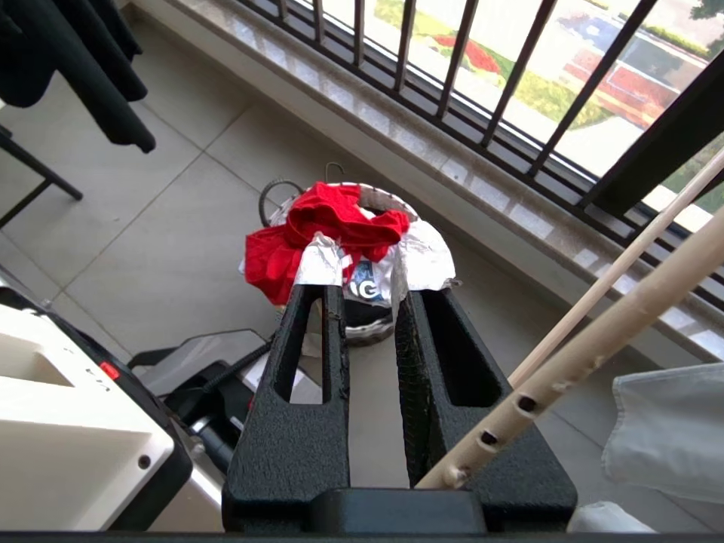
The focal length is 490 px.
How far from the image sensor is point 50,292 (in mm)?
1406

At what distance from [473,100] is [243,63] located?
73.2cm

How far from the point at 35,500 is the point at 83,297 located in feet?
4.121

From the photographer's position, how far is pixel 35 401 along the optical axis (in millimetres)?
288

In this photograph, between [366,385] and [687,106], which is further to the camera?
[366,385]

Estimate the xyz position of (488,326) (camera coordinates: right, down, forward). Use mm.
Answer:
(340, 152, 1377)

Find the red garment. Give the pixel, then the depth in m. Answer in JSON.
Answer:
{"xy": [323, 210], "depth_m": 1.037}

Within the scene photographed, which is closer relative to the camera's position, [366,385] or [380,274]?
[380,274]

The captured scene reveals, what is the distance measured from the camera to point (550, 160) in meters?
1.168

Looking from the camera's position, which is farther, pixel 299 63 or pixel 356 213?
pixel 299 63

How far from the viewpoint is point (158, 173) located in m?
1.538

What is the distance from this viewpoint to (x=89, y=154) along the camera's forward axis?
1.566 meters

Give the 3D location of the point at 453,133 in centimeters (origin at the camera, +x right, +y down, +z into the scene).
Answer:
(21.6, -33.3, 120.6)

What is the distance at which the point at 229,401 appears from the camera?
3.539ft

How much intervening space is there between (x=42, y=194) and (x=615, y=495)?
184.3cm

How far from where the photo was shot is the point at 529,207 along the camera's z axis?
1.186m

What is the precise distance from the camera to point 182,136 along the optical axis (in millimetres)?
1583

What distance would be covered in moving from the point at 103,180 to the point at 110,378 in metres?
1.309
